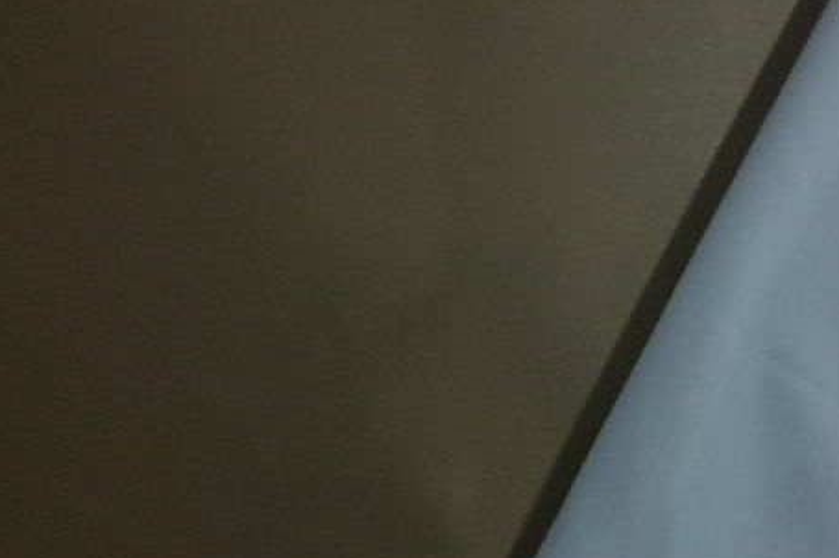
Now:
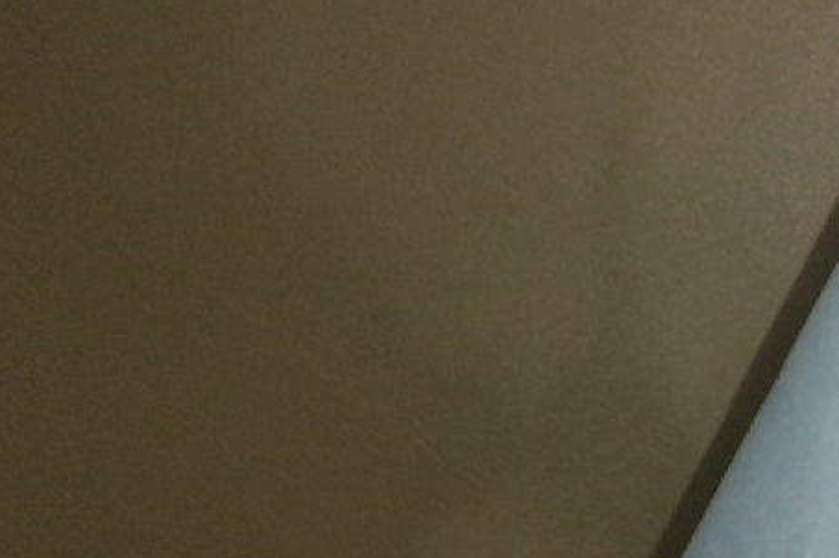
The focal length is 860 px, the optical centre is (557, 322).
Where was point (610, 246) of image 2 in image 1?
[404, 401]
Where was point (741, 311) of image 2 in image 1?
[530, 450]
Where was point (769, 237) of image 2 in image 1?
[555, 381]
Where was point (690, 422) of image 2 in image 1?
[482, 555]
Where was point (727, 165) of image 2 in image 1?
[513, 319]
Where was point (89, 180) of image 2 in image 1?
out of view
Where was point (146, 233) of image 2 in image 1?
out of view
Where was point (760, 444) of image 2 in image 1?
out of view
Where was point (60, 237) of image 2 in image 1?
out of view
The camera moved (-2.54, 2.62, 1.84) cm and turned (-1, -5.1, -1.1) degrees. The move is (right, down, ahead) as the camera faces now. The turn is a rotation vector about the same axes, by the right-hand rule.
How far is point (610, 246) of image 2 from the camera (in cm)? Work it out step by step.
Match in image 1: (404, 401)
Lens distortion: small
With the camera's turn undone = (404, 401) rotated by (1, 5.1, 1.1) degrees = (481, 383)
Disparity in y = 383 - 246 = 137 px
Pixels from centre = 383 - 322 = 61 px
Depth = (focal length * move down - pixels from centre * move ahead) / disparity = (860 * 2.62 - 61 * 1.84) / 137 = (2253.2 - 112.24) / 137 = 2140.96 / 137 = 15.6 cm
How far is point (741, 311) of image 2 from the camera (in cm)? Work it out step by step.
Match in image 1: (530, 450)
Lens distortion: small
With the camera's turn undone = (530, 450) rotated by (1, 5.1, 1.1) degrees = (604, 435)
Disparity in x = 604 - 741 = -137 px
Pixels from centre = 604 - 557 = 47 px
Depth = (focal length * move right - pixels from centre * move ahead) / disparity = (860 * (-2.54) - 47 * 1.84) / (-137) = (-2184.4 - 86.48) / (-137) = -2270.88 / (-137) = 16.6 cm
